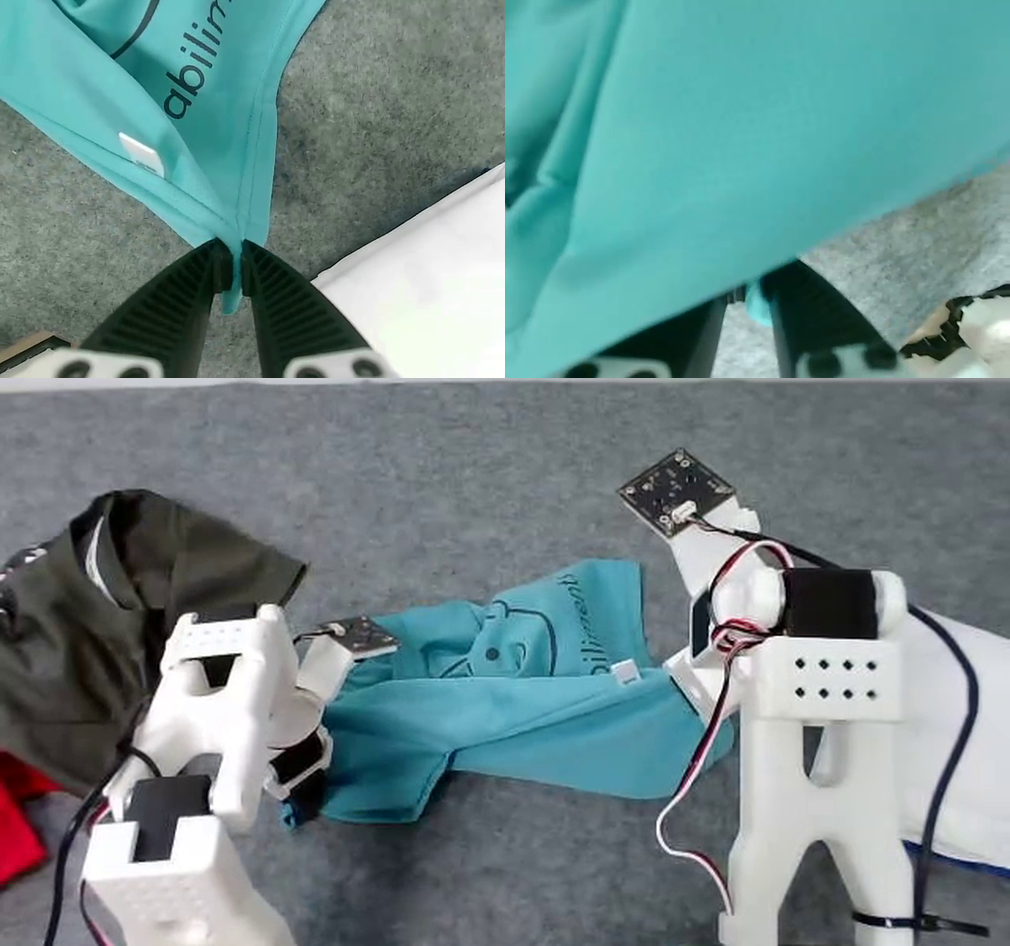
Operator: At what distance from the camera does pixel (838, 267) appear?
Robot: approx. 130 millimetres
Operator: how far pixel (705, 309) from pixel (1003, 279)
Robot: approx. 142 millimetres
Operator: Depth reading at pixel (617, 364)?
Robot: approx. 73 millimetres
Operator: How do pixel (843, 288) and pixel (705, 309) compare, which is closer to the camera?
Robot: pixel (705, 309)
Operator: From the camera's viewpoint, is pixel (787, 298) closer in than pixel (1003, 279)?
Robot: yes
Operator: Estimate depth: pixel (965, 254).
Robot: approx. 143 millimetres
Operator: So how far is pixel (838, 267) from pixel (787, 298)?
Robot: approx. 36 millimetres
